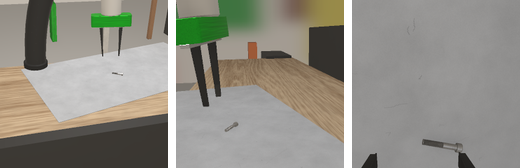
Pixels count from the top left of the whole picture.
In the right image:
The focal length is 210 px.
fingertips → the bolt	6.7 cm
